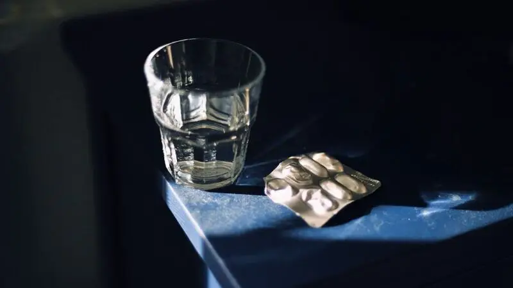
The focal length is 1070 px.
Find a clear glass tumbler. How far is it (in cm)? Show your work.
Pixel: (204, 108)
Edges: (203, 38), (206, 188)
Span in the image = √((206 − 203)² + (188 − 38)²) = 150 px
True span ≈ 10.5 cm
Depth = focal length × true span / span in the image = 1070 × 10.5 / 150 = 74.9 cm
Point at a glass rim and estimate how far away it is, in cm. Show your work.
Pixel: (227, 91)
Edges: (144, 61), (265, 68)
Span in the image = √((265 − 144)² + (68 − 61)²) = 121 px
True span ≈ 8.1 cm
Depth = focal length × true span / span in the image = 1070 × 8.1 / 121 = 71.6 cm
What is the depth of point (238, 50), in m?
0.767
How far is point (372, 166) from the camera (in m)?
0.783
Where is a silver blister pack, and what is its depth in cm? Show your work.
Pixel: (316, 186)
Edges: (266, 185), (379, 186)
Span in the image = √((379 − 266)² + (186 − 185)²) = 113 px
True span ≈ 7.8 cm
Depth = focal length × true span / span in the image = 1070 × 7.8 / 113 = 73.9 cm
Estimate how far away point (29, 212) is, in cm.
83.9
